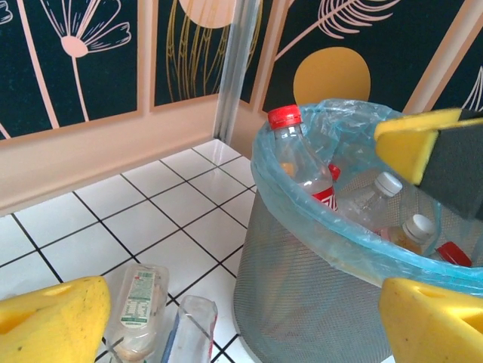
Estimate the distance from the fingertips to the red-labelled bottle located at (300, 162). Use cm. Roughly is fine. Number only.
Answer:
19
